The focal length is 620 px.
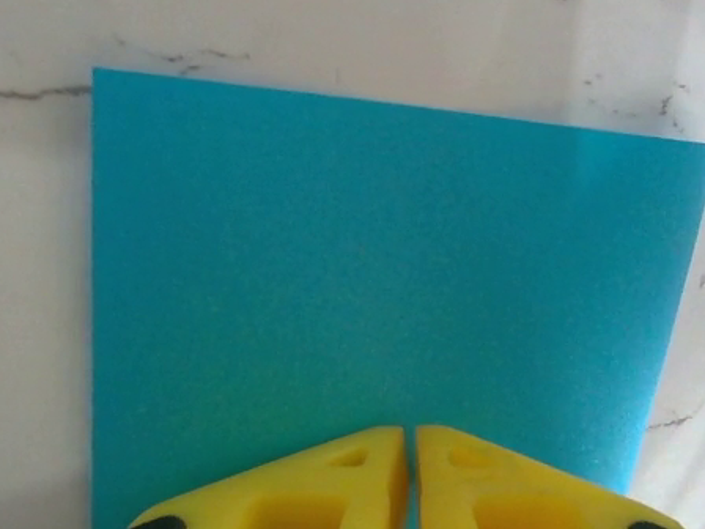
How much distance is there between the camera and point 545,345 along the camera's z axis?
9.8cm

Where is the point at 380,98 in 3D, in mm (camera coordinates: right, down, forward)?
(3, -20, 73)

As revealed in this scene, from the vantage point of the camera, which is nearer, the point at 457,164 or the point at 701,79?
the point at 457,164

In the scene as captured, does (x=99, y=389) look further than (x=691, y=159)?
No

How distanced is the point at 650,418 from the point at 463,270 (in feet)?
0.224

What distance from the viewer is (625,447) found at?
119 mm

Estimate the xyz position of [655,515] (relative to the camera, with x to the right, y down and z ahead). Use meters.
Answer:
(0.032, 0.027, 0.062)

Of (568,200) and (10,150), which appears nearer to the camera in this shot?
(10,150)

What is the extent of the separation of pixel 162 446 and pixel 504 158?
57 millimetres

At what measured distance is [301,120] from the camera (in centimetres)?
6.9

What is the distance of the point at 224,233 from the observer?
0.225 ft

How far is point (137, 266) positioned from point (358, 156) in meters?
0.027

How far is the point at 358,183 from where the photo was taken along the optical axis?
0.074m

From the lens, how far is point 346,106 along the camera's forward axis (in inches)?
2.79

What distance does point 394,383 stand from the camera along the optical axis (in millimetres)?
86

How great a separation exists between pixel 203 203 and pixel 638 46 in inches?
2.75

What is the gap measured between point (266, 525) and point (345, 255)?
0.033m

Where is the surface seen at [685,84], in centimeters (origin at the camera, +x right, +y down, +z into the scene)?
(5.6, -3.0, 9.9)

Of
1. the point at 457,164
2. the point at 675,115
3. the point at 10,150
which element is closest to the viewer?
the point at 10,150

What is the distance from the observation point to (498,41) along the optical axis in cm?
7.9

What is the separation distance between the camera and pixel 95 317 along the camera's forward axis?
6.5 centimetres

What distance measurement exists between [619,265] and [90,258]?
0.081m

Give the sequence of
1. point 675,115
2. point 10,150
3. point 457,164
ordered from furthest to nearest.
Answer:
point 675,115 → point 457,164 → point 10,150
